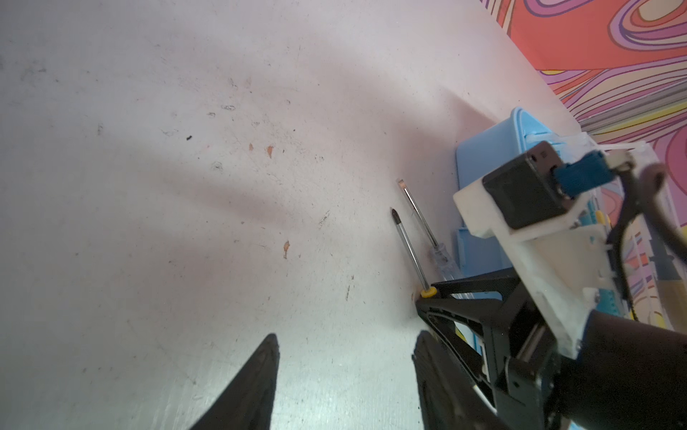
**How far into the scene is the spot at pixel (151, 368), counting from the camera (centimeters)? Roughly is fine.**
Approximately 11 cm

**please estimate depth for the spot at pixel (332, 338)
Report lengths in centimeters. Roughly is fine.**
Approximately 17 cm

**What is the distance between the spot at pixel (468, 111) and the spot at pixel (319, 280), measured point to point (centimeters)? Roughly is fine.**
Approximately 30 cm

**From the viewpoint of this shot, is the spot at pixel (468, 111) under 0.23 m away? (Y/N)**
N

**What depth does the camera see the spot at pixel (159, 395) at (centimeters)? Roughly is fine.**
Approximately 11 cm

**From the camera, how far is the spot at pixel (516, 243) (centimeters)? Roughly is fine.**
Approximately 12 cm

